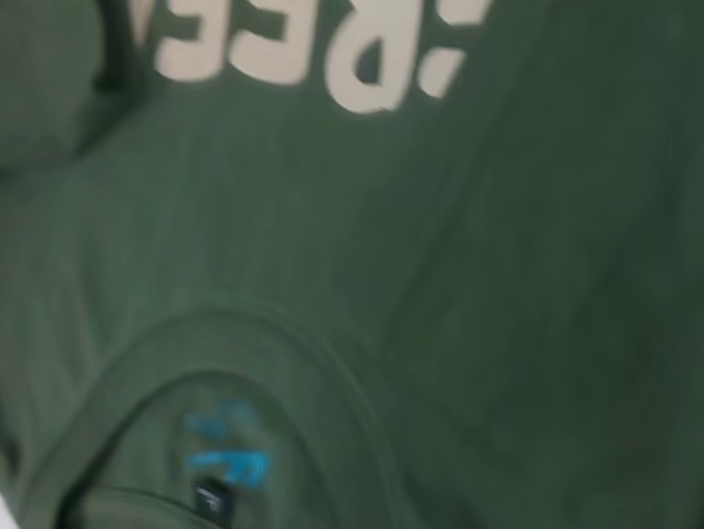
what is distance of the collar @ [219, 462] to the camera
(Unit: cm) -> Around 33.1 cm
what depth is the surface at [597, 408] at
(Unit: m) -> Around 0.244 m
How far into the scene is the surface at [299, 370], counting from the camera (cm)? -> Around 31.1 cm
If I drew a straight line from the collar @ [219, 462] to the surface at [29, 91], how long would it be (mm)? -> Around 172 mm
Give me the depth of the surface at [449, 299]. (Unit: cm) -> Around 27.6 cm
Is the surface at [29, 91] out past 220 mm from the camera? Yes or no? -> Yes
